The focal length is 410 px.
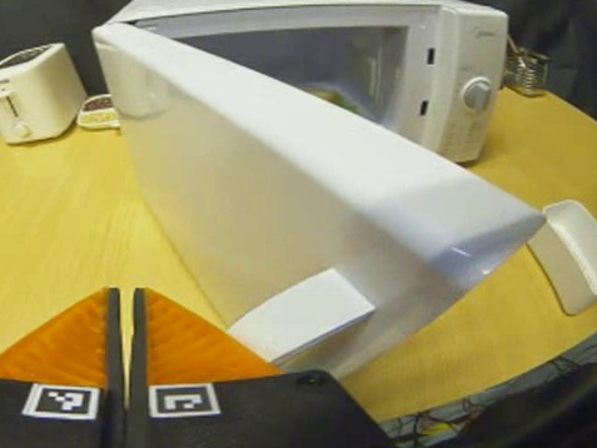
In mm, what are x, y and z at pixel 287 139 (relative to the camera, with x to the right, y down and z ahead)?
(-3, -33, 140)

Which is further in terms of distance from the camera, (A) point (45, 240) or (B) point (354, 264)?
(A) point (45, 240)

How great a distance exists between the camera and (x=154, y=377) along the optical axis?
0.090 metres

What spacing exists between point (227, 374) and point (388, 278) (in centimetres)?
5.6

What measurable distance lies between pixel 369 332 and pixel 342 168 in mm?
65

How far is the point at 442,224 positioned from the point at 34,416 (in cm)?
11.2

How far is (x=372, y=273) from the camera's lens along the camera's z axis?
0.128 m

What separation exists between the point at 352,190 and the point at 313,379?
0.062 m

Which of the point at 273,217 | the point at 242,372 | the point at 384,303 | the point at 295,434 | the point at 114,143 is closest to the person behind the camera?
the point at 295,434

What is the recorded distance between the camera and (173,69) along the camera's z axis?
191 mm

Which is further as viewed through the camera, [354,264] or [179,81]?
[179,81]

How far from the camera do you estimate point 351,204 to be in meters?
0.123

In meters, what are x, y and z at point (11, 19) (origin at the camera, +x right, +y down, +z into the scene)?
(-0.523, -0.447, 0.522)

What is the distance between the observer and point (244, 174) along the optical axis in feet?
0.567

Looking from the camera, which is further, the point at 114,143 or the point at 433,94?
the point at 114,143

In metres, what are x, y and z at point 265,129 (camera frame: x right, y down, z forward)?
(-0.011, -0.040, 0.146)

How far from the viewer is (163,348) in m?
0.105

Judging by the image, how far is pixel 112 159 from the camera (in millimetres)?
505

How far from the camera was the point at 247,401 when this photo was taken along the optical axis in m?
0.080

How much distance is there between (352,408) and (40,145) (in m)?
0.648

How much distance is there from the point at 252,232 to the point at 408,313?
0.313 ft

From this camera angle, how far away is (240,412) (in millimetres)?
76

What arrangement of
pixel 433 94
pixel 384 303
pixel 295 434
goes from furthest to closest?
pixel 433 94
pixel 384 303
pixel 295 434
